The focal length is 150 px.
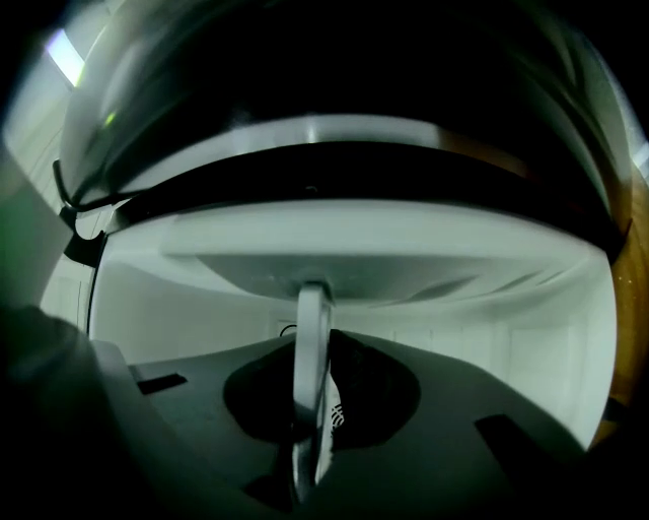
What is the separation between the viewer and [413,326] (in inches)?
8.23

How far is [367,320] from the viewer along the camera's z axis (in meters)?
0.220

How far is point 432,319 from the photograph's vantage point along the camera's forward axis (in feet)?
0.681
